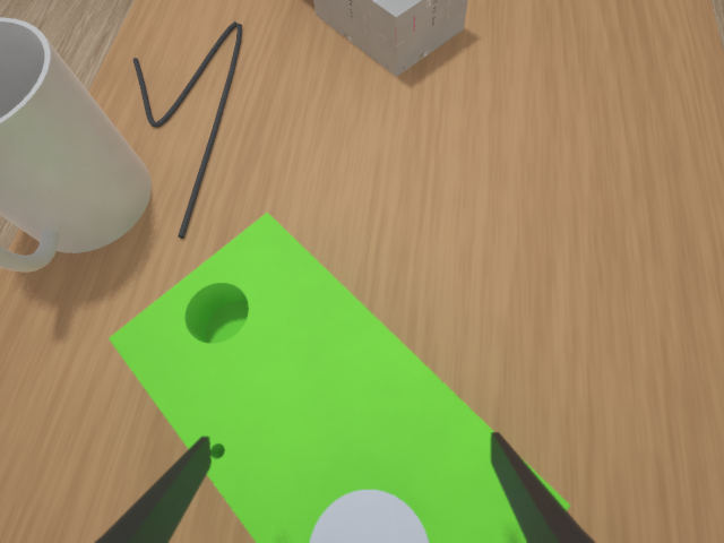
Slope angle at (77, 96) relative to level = 90°
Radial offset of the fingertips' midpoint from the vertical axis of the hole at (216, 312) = 108 mm
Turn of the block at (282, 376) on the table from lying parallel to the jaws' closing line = 47°
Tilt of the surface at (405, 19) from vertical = 1°
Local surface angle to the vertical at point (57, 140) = 0°
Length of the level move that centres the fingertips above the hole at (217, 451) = 69 mm
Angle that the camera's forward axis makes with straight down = 25°
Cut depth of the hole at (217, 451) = 13 mm
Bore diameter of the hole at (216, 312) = 35 mm
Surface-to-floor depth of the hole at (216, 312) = 30 mm
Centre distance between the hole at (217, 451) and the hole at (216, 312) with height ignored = 70 mm
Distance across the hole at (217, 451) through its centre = 7 mm
